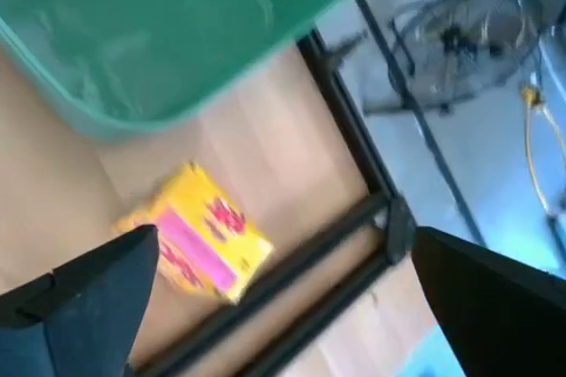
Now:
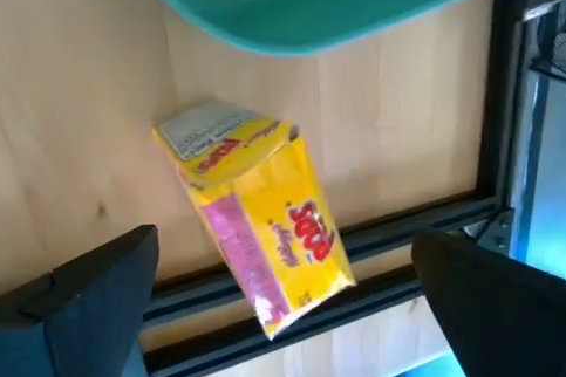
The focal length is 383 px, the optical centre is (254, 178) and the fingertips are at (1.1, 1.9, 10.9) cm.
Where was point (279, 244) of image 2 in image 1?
[209, 229]
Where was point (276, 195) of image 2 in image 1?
[195, 199]
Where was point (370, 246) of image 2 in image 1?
[310, 258]
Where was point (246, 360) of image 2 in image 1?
out of view
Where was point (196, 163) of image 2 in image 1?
[142, 206]
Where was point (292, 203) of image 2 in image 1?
[206, 200]
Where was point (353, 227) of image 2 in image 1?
[292, 251]
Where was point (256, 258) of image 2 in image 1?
[198, 244]
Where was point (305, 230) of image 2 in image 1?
[221, 215]
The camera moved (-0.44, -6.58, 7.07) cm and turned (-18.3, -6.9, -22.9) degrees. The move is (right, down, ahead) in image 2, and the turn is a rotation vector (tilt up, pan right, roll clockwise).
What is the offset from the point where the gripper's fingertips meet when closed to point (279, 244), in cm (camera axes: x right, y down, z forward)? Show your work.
In image 1: (209, 229)
Lens distortion: small
With the camera's turn undone = (209, 229) rotated by (18.3, 6.9, 22.9) degrees = (262, 96)
Parallax in y = 96 − 244 = -148 px
Pixels from centre = 96 − 178 = -82 px
Depth = (focal length × move down − pixels from centre × move ahead) / parallax = (383 × (-6.58) − (-82) × 7.07) / (-148) = (-2520.14 − (-579.74)) / (-148) = -1940.4 / (-148) = 13.1 cm
Right of the camera = (x − centre x) × depth / focal length = (279 − 254) × 13.1 / 383 = 0.9 cm
Down from the camera = (y − centre y) × depth / focal length = (244 − 178) × 13.1 / 383 = 2.3 cm
Offset = (right, down, depth) − fingertips = (0.9, 2.3, 13.1) − (1.1, 1.9, 10.9) = (-0.2, 0.4, 2.2) cm
Would closing now pinch that exact spot? no
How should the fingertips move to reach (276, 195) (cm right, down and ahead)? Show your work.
In image 1: (195, 199)
Lens distortion: small
With the camera's turn undone = (195, 199) rotated by (18.3, 6.9, 22.9) degrees = (261, 61)
Parallax in y = 61 − 195 = -134 px
Pixels from centre = 61 − 178 = -117 px
Depth = (focal length × move down − pixels from centre × move ahead) / parallax = (383 × (-6.58) − (-117) × 7.07) / (-134) = (-2520.14 − (-827.19)) / (-134) = -1692.95 / (-134) = 12.6 cm
Right of the camera = (x − centre x) × depth / focal length = (276 − 254) × 12.6 / 383 = 0.7 cm
Down from the camera = (y − centre y) × depth / focal length = (195 − 178) × 12.6 / 383 = 0.6 cm
Offset = (right, down, depth) − fingertips = (0.7, 0.6, 12.6) − (1.1, 1.9, 10.9) = (-0.4, -1.3, 1.7) cm
Would closing now pinch that exact spot? no
